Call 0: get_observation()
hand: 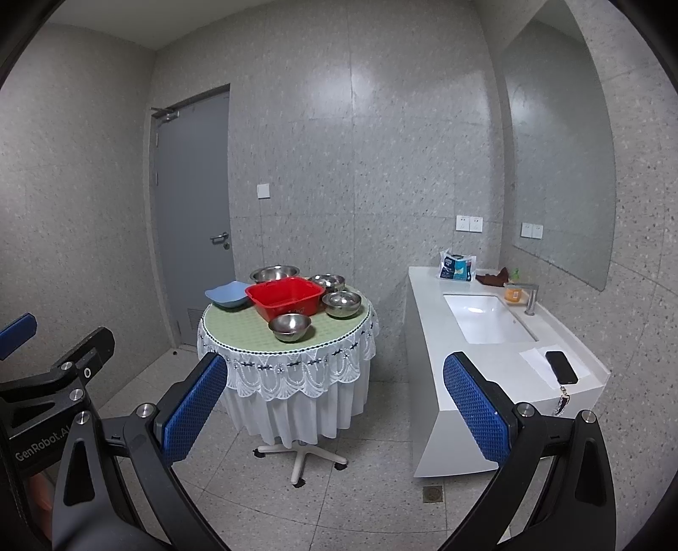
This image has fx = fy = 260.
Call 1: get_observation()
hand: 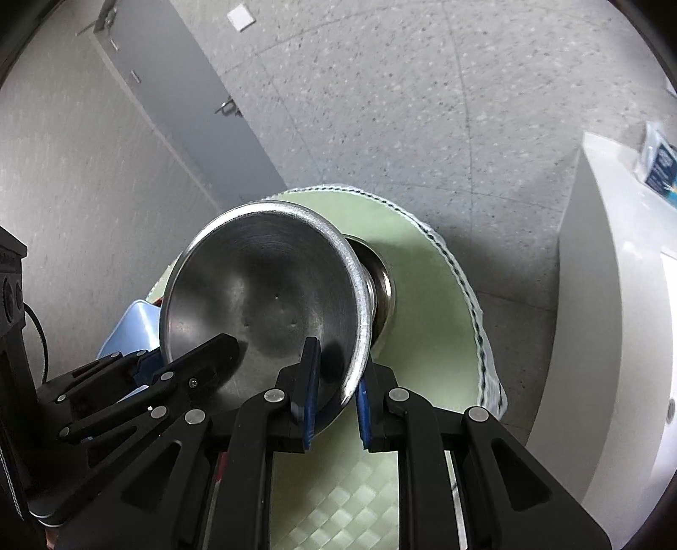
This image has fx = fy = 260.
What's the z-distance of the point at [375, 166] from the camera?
From the viewpoint of this photo, the point at [375, 166] is 859 mm away.
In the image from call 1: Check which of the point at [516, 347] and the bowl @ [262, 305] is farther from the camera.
Between the point at [516, 347] and the bowl @ [262, 305], the more distant from the lens is the point at [516, 347].
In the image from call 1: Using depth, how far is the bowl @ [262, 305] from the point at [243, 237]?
From the bowl @ [262, 305] to the point at [243, 237] it is 42 mm.
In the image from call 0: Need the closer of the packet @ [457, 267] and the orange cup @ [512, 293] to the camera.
Between the packet @ [457, 267] and the orange cup @ [512, 293], the lens is nearest to the orange cup.
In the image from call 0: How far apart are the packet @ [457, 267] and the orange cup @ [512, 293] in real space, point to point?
The distance from the packet @ [457, 267] to the orange cup @ [512, 293] is 357 mm.
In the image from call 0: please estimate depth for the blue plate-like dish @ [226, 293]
Looking through the camera, the blue plate-like dish @ [226, 293] is about 919 mm away.
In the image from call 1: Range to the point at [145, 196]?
The range from the camera to the point at [145, 196] is 1324 mm.
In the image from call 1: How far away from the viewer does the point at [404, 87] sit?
The distance between the camera and the point at [404, 87] comes out to 548 mm.
